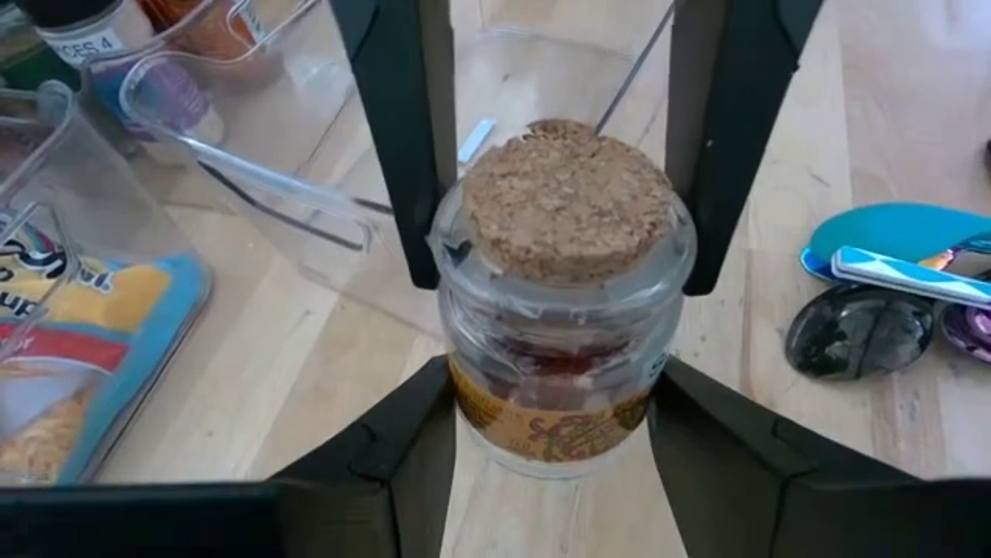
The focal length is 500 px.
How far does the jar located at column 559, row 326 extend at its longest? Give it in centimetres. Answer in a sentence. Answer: The estimated length of the jar located at column 559, row 326 is 5.8 cm.
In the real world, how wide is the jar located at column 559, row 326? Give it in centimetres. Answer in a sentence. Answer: Width-wise, the jar located at column 559, row 326 comes in at 3.6 cm.
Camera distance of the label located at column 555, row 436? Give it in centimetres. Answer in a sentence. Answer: The range from the camera to the label located at column 555, row 436 is 7.9 cm.
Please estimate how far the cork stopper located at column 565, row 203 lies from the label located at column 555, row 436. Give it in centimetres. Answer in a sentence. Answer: Measured point to point, the cork stopper located at column 565, row 203 and the label located at column 555, row 436 are 3.7 cm apart.
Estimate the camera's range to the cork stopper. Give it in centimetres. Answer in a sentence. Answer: The cork stopper has a depth from the camera of 6.6 cm.
